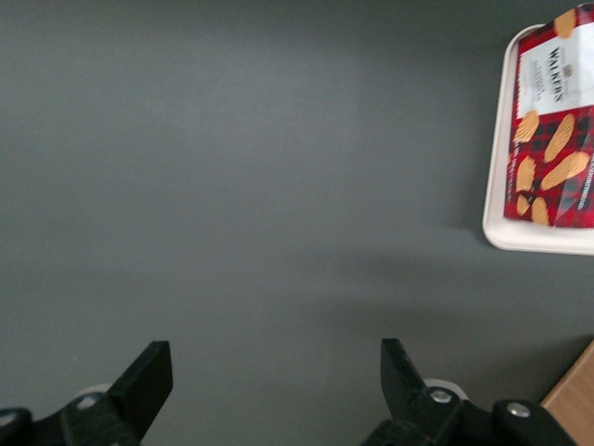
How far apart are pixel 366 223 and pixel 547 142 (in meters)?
0.221

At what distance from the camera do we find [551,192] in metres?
0.383

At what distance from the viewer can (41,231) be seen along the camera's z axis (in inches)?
20.75

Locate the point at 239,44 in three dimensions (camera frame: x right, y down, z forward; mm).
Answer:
(-77, -235, 460)

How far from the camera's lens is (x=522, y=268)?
0.476 meters

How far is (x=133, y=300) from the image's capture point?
0.532 m

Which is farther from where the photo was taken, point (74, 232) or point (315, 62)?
point (74, 232)

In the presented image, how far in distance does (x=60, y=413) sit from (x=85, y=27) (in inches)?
21.06

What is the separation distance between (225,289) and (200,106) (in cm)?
25.4

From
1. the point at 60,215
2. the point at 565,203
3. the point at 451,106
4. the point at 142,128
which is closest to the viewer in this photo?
the point at 565,203

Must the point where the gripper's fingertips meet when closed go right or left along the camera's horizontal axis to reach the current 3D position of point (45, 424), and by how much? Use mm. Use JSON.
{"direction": "left", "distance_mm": 60}

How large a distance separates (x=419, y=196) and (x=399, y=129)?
0.297 feet

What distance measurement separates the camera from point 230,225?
500mm

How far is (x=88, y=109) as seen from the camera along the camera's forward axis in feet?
1.609

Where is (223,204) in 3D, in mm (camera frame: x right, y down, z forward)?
(-105, -32, 496)

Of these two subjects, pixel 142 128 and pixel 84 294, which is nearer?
pixel 142 128

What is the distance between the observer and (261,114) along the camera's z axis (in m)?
0.471

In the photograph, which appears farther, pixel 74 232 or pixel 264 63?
pixel 74 232

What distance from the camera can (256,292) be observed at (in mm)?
512

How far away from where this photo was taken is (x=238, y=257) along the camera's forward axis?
1.661ft

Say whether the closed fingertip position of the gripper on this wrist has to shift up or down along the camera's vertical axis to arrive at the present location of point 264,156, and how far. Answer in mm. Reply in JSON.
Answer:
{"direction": "up", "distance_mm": 147}

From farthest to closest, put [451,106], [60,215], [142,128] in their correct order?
[60,215] > [142,128] > [451,106]

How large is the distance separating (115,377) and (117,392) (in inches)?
20.94

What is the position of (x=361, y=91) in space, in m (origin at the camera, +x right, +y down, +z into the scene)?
(0.078, -0.173, 0.456)

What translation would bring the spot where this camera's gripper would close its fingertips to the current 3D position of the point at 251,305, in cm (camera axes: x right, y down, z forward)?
(-5.8, 5.8, 35.3)

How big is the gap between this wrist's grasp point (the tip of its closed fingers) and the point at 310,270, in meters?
0.338

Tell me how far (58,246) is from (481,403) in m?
0.656
